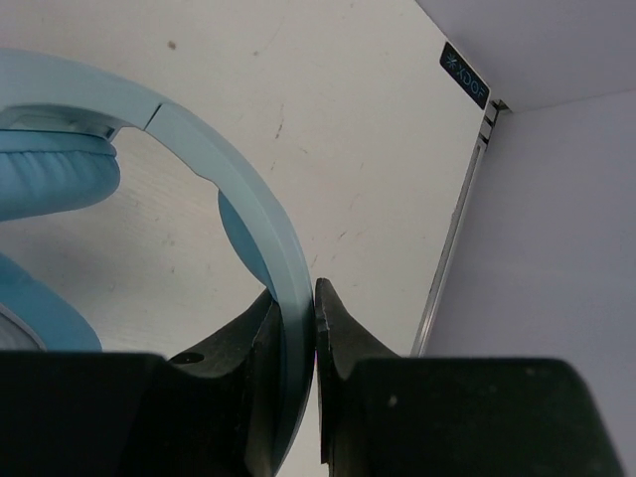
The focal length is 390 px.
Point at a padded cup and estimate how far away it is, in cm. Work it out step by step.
Pixel: (54, 173)
Endpoints: (60, 133), (60, 211)
Size in pixels = 211 - 133 = 78 px
Actual size ~ 2.4 cm
Distance = focal length * actual size / size in pixels = 390 * 2.4 / 78 = 12.0 cm
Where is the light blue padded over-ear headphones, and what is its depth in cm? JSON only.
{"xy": [65, 108], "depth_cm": 10.5}
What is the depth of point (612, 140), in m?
0.472
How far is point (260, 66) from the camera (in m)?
0.352
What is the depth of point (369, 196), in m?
0.438
